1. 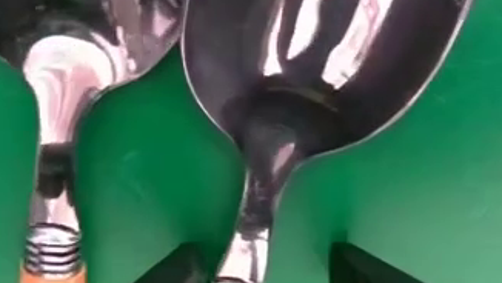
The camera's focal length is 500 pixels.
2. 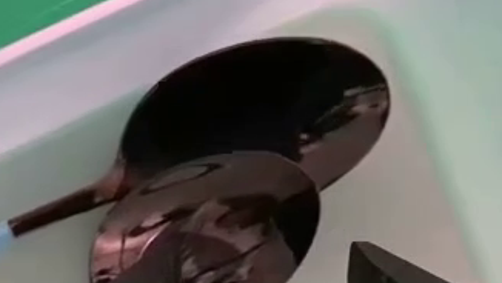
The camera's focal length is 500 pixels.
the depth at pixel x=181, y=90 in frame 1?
9.3 cm
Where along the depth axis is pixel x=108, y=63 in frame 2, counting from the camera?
13.0 cm
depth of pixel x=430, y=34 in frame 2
14.1 cm
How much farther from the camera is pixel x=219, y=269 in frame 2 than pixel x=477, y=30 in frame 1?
2.7 cm
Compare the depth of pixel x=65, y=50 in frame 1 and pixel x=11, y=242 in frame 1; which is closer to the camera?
pixel x=65, y=50 in frame 1
